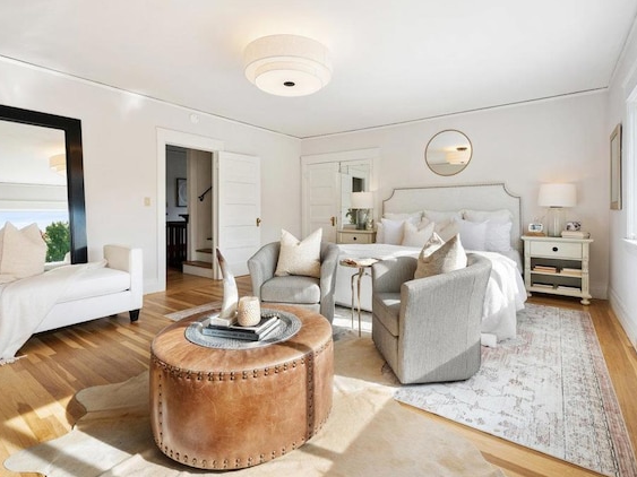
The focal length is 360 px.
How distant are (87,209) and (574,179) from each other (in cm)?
582

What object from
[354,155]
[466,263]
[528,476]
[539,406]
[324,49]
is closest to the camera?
[528,476]

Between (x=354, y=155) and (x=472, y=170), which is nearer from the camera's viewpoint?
(x=472, y=170)

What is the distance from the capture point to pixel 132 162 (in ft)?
14.7

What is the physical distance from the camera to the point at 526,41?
3.03 metres

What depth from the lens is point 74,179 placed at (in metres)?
3.93

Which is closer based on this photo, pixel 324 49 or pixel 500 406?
pixel 500 406

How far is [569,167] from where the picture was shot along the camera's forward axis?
14.5 feet

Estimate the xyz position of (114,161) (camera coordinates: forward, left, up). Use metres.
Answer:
(4.30, 2.42, 0.92)

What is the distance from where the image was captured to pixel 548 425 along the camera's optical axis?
1.74 meters

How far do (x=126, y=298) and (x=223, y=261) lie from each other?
6.94 ft

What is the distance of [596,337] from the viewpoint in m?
2.91

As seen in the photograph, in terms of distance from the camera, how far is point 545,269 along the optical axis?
4149mm

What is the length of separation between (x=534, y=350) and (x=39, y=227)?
15.3ft

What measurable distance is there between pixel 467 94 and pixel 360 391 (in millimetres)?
3890

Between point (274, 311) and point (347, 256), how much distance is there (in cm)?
180

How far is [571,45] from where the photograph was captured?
311 cm

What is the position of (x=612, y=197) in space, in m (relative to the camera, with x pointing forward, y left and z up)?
(3.80, -3.22, 0.45)

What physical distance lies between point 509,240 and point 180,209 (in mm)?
7597

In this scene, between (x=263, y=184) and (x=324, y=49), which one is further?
(x=263, y=184)

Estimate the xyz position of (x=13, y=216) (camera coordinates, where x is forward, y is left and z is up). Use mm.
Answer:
(3539, 2964, 214)

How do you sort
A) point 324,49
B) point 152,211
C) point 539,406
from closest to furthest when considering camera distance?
point 539,406, point 324,49, point 152,211

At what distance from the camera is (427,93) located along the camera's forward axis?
14.3ft
